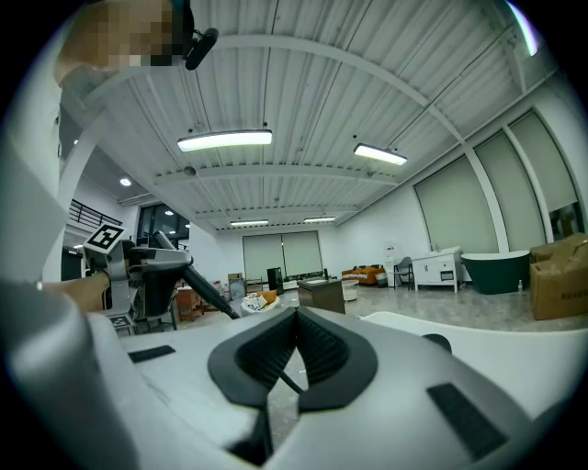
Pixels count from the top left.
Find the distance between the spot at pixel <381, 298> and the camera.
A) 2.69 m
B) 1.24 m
A)

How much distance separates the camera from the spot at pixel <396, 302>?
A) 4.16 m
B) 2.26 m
B)

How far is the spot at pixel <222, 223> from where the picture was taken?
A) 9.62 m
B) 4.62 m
B)

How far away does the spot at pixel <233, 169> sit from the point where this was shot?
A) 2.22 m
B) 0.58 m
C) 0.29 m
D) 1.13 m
A)

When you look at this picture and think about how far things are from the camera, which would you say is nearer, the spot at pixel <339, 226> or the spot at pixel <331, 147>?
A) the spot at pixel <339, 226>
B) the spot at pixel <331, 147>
B)

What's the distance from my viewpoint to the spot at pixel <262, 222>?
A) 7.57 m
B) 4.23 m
B)

